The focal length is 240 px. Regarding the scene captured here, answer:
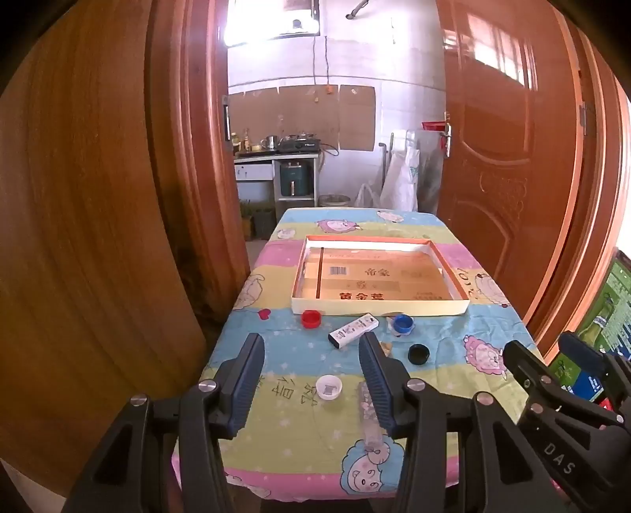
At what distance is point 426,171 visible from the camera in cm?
159.3

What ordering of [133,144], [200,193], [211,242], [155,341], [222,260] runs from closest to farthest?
[133,144]
[155,341]
[200,193]
[211,242]
[222,260]

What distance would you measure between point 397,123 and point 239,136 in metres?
1.51

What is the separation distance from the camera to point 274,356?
0.31 meters

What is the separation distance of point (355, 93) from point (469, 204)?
5.332 feet

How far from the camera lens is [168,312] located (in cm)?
24.4

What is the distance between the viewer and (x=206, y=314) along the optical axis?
0.33m

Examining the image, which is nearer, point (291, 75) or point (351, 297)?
point (351, 297)

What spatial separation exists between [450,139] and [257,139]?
1.76 meters

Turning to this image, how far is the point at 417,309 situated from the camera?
1.167 feet

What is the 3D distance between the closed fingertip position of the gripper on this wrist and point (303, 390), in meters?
0.17

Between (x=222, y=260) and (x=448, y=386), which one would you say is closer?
(x=448, y=386)

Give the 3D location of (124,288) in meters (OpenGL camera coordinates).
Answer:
(-0.175, -0.012, -0.175)

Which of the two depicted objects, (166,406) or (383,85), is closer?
(166,406)

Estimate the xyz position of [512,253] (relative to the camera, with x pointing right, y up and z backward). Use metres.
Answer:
(0.670, 0.076, -0.607)

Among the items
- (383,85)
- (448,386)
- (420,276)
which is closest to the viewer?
(448,386)

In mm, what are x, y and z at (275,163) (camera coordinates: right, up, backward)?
(-290, 863, -1715)

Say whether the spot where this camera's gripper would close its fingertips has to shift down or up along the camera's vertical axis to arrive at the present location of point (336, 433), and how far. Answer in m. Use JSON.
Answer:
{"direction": "down", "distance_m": 0.134}

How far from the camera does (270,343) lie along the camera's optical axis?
0.33 m

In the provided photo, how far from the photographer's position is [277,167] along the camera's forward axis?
1763mm

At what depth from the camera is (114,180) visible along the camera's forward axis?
0.478 feet

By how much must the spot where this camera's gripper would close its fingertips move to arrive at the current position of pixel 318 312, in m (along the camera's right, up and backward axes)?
(0.008, -0.021, -0.235)

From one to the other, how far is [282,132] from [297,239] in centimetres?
187.1

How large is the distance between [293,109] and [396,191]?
126.3 cm

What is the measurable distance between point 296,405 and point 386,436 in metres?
0.11

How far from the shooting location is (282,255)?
534mm

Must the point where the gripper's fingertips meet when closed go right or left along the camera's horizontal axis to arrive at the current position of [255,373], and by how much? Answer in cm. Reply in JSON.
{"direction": "left", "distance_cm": 2.5}
